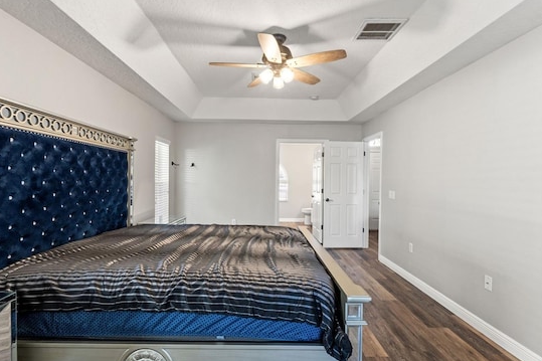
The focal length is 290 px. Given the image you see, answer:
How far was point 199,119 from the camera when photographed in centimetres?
526

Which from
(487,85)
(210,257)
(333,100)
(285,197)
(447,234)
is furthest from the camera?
(285,197)

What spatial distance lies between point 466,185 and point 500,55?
1.15 m

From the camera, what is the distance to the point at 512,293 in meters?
2.28

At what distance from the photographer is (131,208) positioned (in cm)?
343

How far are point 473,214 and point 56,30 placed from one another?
3.78m

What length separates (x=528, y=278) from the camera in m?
2.15

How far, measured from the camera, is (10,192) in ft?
5.95

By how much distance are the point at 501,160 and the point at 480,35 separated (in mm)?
1003

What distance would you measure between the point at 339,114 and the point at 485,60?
109 inches

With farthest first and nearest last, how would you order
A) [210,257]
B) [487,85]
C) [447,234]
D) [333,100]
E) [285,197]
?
[285,197]
[333,100]
[447,234]
[487,85]
[210,257]

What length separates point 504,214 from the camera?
238 centimetres

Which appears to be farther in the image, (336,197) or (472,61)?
(336,197)

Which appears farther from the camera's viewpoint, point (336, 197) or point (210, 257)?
point (336, 197)

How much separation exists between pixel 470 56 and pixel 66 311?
3.57 meters

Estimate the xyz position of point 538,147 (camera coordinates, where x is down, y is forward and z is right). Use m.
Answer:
(-0.24, 2.11, 1.91)

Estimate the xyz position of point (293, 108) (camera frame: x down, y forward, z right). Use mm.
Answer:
(-1313, 5309, 397)

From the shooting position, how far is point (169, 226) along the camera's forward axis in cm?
329

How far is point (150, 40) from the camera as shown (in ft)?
9.62

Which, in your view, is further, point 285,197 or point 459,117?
point 285,197

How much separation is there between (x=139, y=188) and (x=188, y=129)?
2.10 meters

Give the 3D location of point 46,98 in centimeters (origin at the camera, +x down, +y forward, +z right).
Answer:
(-64, 226, -175)

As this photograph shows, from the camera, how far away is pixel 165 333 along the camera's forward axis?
5.27ft
